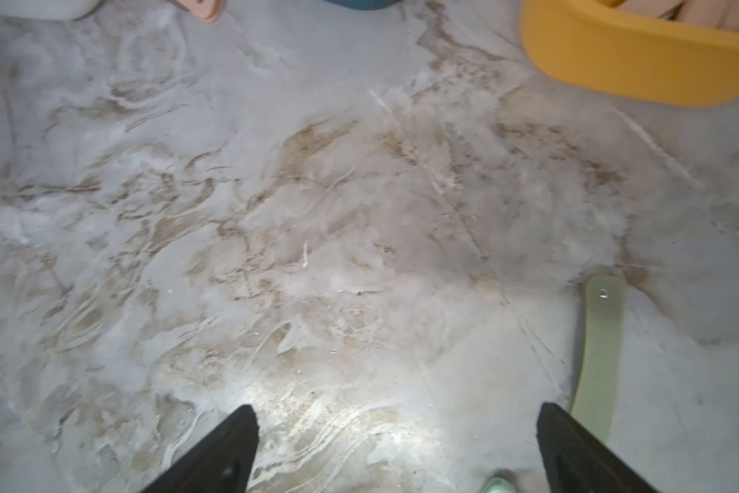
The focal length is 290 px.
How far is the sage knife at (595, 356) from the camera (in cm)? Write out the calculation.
Actual span: about 2.3 cm
Edge pixels: (580, 355), (620, 360)
Apparent span = sqrt((620 - 580)^2 + (360 - 355)^2) = 40 px
Distance from the camera = focal length * actual span / apparent span = 290 * 2.3 / 40 = 16.7 cm
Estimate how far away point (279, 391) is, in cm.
20.4
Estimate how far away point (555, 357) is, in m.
0.182
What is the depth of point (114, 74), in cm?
22.9
